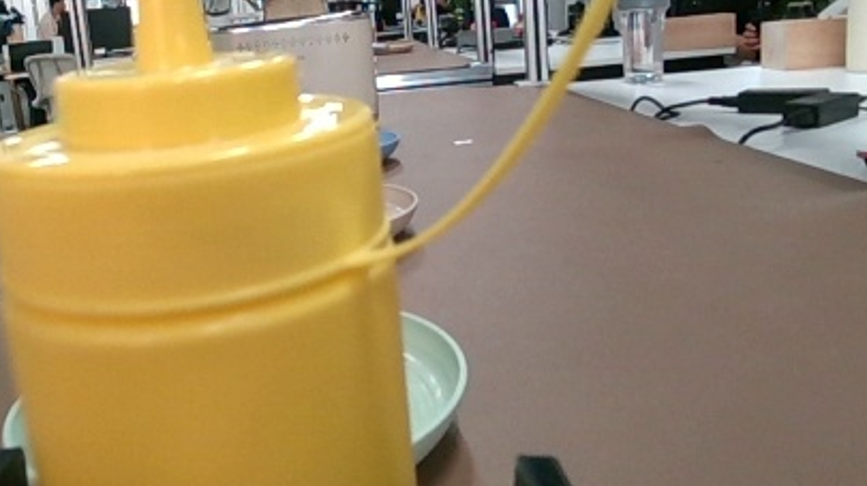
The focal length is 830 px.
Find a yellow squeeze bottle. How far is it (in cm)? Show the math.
Position in the image: (206, 354)
Endpoints: (2, 310), (391, 259)
Size in pixels = sqrt((391 - 2)**2 + (310 - 259)**2) = 392 px
Physical size ~ 5.5 cm
Distance from the camera = focal length * physical size / size in pixels = 830 * 5.5 / 392 = 11.6 cm
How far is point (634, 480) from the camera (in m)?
0.304
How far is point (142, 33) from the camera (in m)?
0.120
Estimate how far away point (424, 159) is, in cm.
100.1
